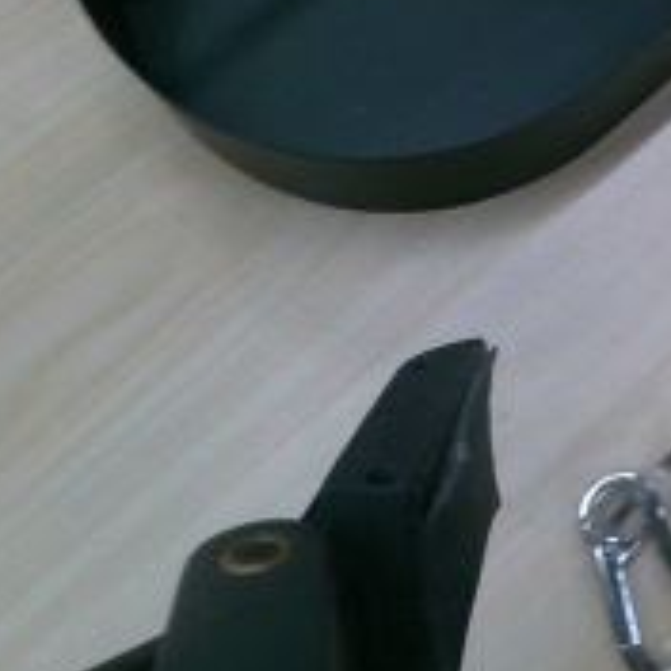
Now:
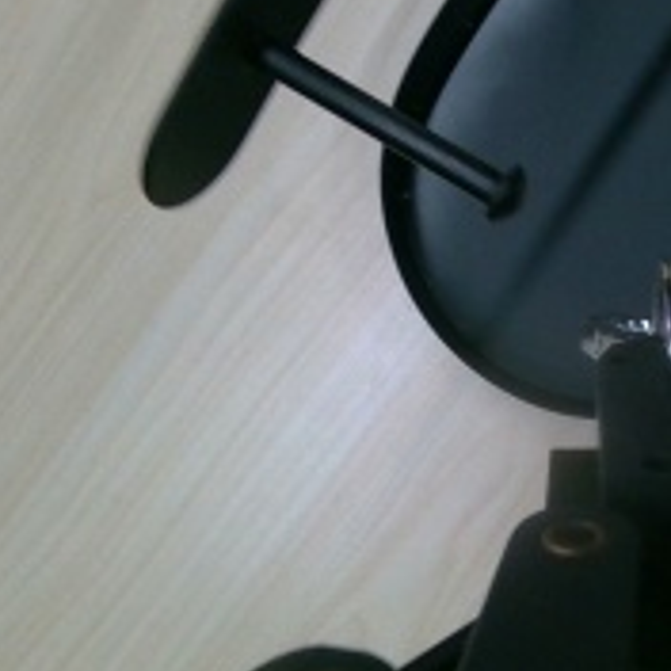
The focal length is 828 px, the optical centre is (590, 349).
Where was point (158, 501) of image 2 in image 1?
out of view
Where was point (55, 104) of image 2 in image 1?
out of view
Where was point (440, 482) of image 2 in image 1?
[62, 272]
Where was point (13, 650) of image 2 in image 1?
out of view
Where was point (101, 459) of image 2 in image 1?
out of view
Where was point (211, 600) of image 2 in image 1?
out of view
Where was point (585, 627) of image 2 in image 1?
on the gripper
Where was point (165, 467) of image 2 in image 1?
out of view
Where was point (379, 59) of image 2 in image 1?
out of view
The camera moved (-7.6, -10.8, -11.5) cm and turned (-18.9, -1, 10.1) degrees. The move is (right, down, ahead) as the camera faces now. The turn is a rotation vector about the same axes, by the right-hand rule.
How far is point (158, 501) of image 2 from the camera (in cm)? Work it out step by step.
In image 1: out of view, so can't triangulate
Depth by eye: about 30.5 cm
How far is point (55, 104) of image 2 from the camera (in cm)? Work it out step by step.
In image 1: out of view, so can't triangulate
Depth by eye: about 29.1 cm
